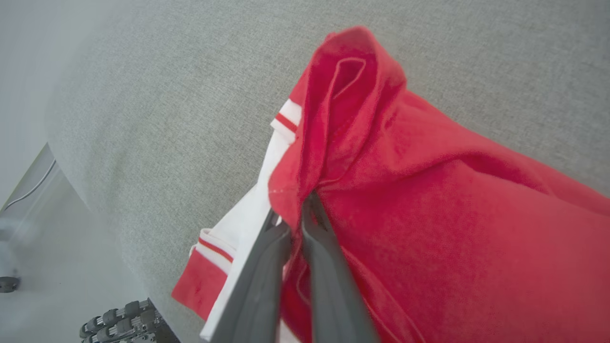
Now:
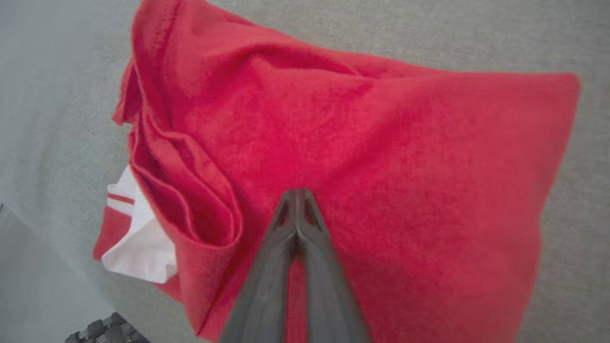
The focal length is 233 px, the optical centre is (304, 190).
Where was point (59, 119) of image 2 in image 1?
[142, 123]
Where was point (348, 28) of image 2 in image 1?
[509, 110]
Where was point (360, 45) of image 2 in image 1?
[525, 137]
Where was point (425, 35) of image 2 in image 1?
[609, 146]
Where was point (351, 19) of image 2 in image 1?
[515, 99]
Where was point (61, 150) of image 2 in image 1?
[142, 159]
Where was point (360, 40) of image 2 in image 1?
[525, 131]
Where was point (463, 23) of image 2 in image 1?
out of view
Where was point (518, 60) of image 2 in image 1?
out of view
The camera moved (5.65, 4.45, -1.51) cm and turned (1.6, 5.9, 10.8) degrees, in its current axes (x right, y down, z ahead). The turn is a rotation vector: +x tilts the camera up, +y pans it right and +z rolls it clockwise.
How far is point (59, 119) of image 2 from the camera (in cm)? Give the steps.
Same point in image 1: (142, 123)
Lens distortion: too large to triangulate
Estimated depth: about 21.7 cm
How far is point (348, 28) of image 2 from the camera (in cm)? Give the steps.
Same point in image 1: (509, 110)
Lens distortion: too large to triangulate
Estimated depth: about 14.1 cm
